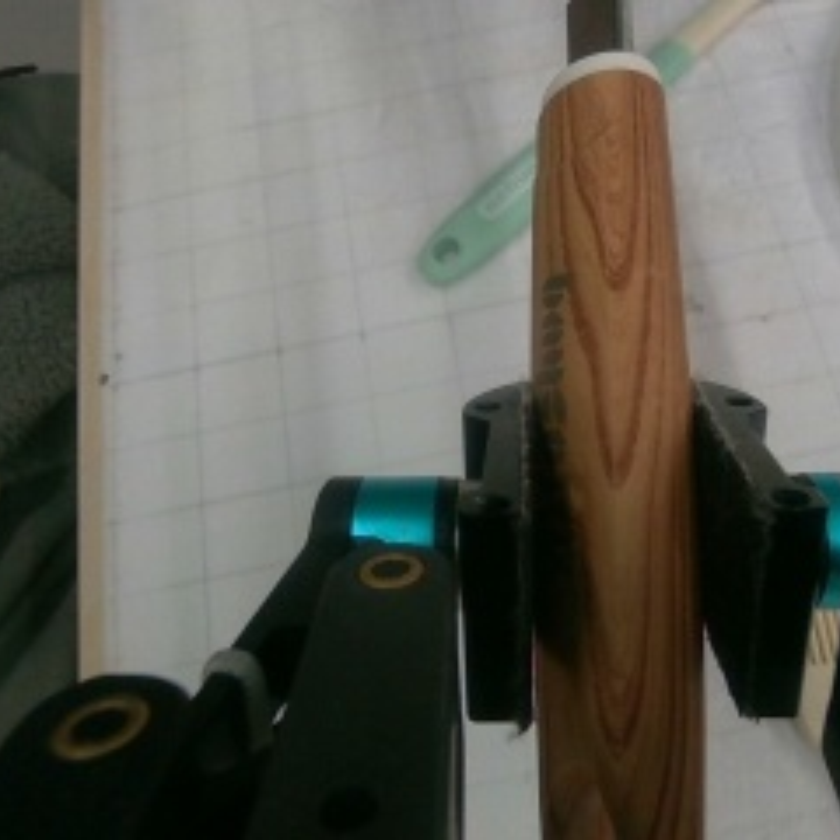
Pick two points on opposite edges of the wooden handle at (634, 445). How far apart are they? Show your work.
True size ≈ 1.5 cm
Opposite edges: (544, 447), (688, 445)
Size in the image = √((688 − 544)² + (447 − 445)²) = 144 px
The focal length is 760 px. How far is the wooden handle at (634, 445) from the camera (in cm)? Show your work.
Depth = focal length × true size / size in the image = 760 × 1.5 / 144 = 7.9 cm
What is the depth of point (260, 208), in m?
0.226
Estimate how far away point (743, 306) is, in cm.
20.5
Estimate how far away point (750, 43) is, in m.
0.235
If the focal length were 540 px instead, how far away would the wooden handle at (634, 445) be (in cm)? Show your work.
Depth = focal length × true size / size in the image = 540 × 1.5 / 144 = 5.6 cm
